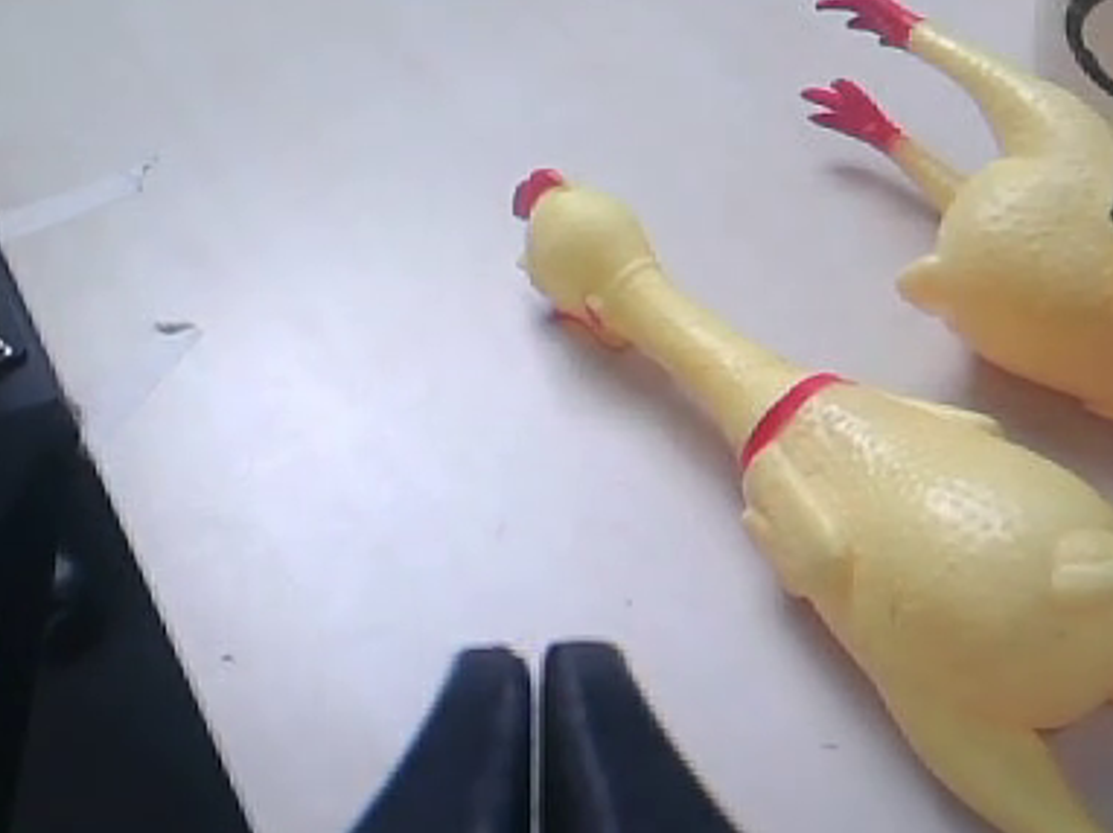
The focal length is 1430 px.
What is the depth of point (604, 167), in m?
0.629
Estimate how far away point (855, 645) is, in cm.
42.8
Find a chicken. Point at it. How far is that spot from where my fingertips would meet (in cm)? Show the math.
Where the fingertips would meet: at (527, 747), depth ≈ 12.0 cm
Chicken: at (983, 583), depth ≈ 39.2 cm
Ahead = object depth − fingertip depth = 39.2 − 12.0 = 27.2 cm
Right of the fingertips ≈ 12.3 cm
Down from the fingertips ≈ 2.7 cm
Total distance = √(ahead² + right² + down²) = √(27.2² + 12.3² + 2.7²) = 30.0 cm
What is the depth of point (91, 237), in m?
0.620
